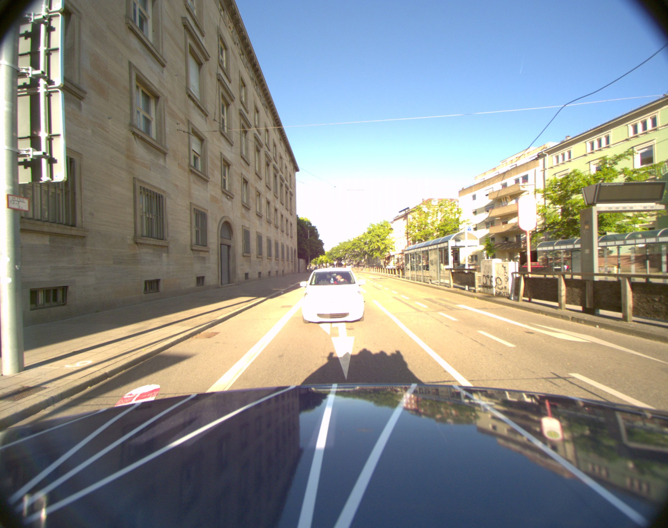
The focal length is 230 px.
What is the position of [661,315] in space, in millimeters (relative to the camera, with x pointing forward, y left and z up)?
(4464, -6199, -928)

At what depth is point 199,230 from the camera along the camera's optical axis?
42.3ft

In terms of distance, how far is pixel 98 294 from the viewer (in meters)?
7.33

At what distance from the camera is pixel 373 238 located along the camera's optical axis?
218ft

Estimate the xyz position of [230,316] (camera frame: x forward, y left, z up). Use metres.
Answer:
(7.81, 3.49, -1.67)

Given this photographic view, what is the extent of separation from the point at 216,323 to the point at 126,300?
4.14 m

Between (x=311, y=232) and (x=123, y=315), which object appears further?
(x=311, y=232)

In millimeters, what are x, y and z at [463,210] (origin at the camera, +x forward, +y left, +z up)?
(44410, -24236, 10634)

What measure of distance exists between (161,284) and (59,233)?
403 cm

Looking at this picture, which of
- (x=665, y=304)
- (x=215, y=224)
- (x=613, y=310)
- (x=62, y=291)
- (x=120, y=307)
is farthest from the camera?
(x=215, y=224)

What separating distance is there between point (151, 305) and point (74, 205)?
164 inches

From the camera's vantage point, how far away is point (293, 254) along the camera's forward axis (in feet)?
131

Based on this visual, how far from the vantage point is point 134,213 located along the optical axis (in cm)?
869

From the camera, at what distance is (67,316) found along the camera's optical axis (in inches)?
254

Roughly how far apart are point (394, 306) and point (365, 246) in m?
65.0

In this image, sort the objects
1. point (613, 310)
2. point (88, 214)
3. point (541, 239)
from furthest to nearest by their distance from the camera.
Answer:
point (541, 239) > point (88, 214) > point (613, 310)

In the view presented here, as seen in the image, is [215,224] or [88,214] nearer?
[88,214]

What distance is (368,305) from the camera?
952cm

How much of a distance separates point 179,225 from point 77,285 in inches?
199

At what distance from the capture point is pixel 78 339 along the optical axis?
17.0 ft

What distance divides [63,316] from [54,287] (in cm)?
87

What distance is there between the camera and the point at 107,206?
7.70 meters

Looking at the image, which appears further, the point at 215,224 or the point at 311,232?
the point at 311,232
